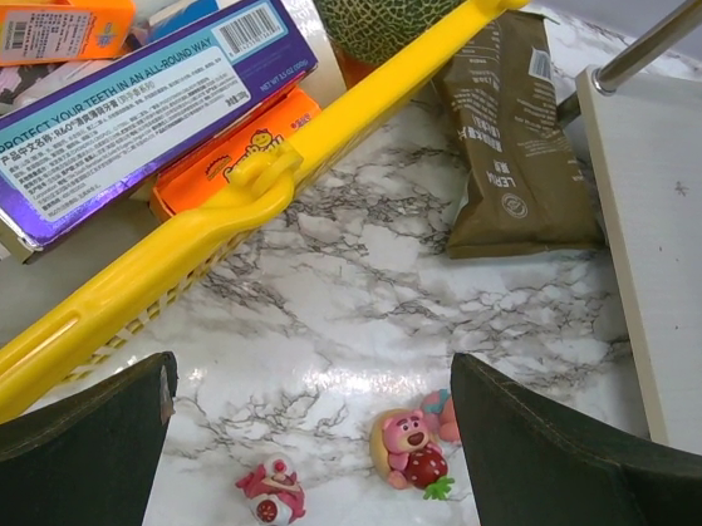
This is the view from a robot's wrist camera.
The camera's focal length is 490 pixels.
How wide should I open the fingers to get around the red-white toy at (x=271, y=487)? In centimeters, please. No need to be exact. 4 cm
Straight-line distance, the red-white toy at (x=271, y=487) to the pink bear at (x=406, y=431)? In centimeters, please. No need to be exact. 11 cm
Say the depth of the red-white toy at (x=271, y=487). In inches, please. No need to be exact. 13 in
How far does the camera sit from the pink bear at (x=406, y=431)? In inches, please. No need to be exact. 15 in
